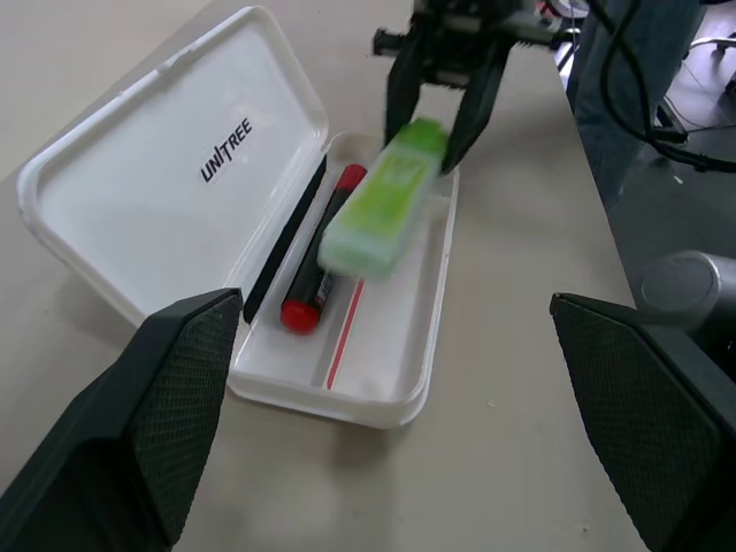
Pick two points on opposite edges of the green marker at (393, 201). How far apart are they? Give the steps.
Actual span ≈ 2.8 cm
Endpoints: (361, 183), (418, 216)
Span in pixels = √((418 − 361)² + (216 − 183)²) = 66 px
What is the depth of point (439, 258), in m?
0.249
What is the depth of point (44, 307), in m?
0.218
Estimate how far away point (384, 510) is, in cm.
16.0
